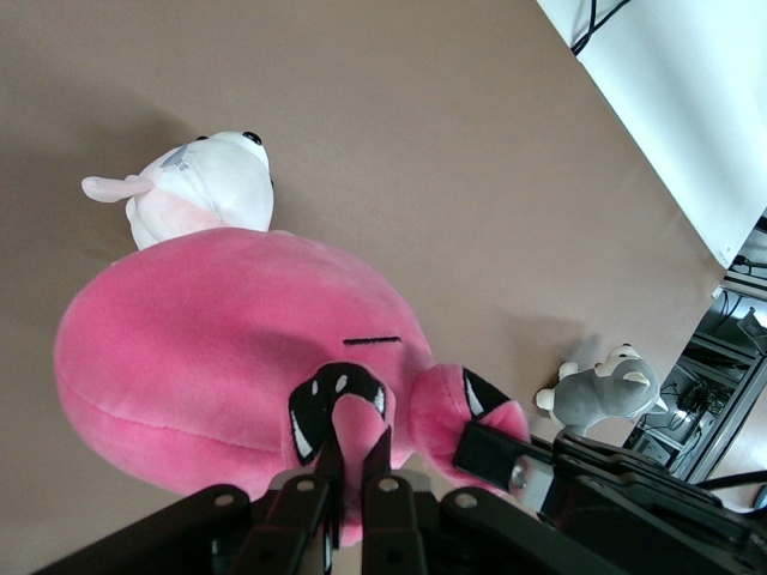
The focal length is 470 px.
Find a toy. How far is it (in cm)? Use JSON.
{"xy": [229, 325], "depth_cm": 19.2}
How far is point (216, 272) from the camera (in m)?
0.20
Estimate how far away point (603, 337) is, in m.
0.93
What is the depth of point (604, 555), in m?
0.20
